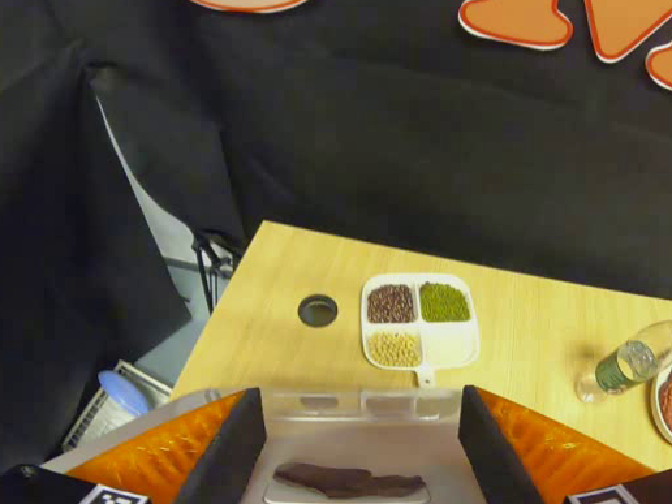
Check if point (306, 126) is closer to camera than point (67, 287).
yes
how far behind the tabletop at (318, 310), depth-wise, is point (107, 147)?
about 175 millimetres
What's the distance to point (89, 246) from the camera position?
about 796 millimetres
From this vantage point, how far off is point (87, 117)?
about 663 millimetres
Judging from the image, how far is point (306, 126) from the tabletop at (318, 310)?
about 303 millimetres
